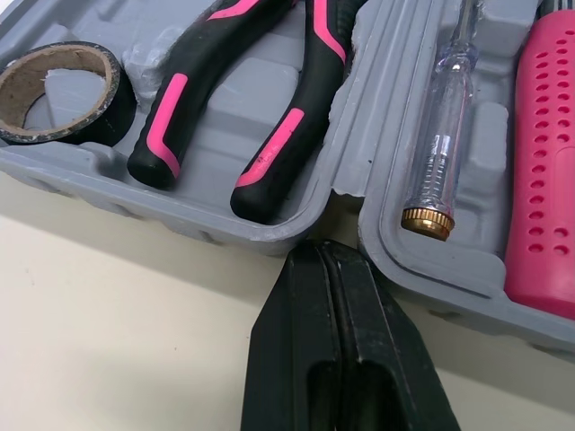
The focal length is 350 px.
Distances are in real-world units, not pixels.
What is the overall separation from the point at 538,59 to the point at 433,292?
86 millimetres

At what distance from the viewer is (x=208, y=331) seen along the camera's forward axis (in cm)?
9.1

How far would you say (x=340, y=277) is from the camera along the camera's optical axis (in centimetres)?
7.5

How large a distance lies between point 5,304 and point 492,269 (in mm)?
123

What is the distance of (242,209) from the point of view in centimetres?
8.9

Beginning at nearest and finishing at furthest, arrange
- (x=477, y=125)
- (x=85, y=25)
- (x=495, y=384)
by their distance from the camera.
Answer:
(x=495, y=384) < (x=477, y=125) < (x=85, y=25)

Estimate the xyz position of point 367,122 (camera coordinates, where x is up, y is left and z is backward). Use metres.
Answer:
(0.026, -0.021, -0.098)

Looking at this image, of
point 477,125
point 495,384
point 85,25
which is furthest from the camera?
point 85,25

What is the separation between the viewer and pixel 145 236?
101 millimetres

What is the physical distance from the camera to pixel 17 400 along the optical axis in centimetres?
8.5

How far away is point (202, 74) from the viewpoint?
10.8cm

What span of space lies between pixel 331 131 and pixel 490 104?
5.1 centimetres

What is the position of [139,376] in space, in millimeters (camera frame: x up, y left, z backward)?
(-40, 38, -88)

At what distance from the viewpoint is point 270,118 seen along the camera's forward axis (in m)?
0.107

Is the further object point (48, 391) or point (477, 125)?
point (477, 125)

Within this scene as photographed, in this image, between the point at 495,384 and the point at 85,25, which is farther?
the point at 85,25

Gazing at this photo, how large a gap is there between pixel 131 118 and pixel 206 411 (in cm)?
9.0

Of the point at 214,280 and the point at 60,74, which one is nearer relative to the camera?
the point at 214,280

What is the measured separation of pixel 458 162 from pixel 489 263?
33mm

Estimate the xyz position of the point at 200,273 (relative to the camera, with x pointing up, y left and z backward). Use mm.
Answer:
(-15, 25, -97)

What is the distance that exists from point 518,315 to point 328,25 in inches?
3.81

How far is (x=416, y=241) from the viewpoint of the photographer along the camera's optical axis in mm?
80

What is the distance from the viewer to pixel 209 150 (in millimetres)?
106
